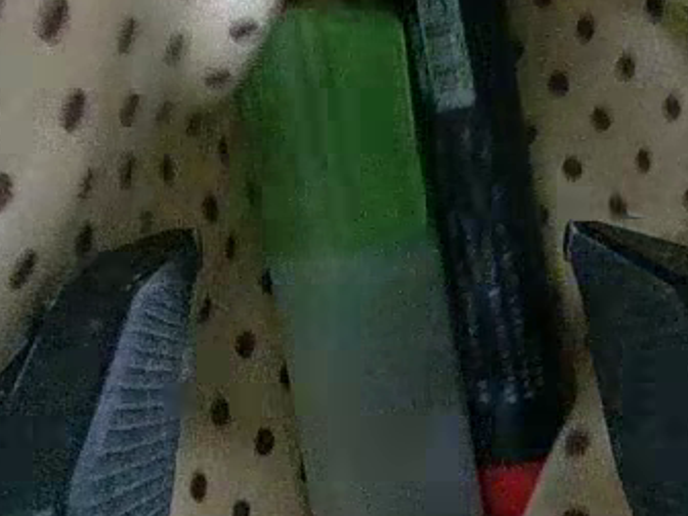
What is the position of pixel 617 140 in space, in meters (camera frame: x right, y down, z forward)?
(0.042, -0.018, 0.123)

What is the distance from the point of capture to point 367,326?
4.85 inches

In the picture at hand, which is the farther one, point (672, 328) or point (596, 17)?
point (596, 17)

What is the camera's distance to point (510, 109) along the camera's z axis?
5.00 inches

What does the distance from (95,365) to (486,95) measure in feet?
0.256

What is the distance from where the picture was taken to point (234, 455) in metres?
0.131

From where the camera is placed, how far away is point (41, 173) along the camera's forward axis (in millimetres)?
75

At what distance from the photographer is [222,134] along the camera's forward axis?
0.124 m

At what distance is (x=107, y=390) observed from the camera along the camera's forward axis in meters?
0.070

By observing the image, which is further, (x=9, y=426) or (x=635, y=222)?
(x=635, y=222)

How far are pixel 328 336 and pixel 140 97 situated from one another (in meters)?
0.048

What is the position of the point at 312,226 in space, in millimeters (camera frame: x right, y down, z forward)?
(-5, -5, 122)

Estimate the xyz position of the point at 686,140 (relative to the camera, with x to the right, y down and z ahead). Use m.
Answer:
(0.050, -0.017, 0.116)

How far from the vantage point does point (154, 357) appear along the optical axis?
0.269 feet

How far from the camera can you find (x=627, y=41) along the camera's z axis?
12.1 cm

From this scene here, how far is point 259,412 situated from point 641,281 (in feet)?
0.227

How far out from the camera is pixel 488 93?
0.410 feet

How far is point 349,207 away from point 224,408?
3.9 centimetres

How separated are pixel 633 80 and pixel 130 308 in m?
0.084

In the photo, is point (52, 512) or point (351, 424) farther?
point (351, 424)

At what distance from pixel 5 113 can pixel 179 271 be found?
0.028m
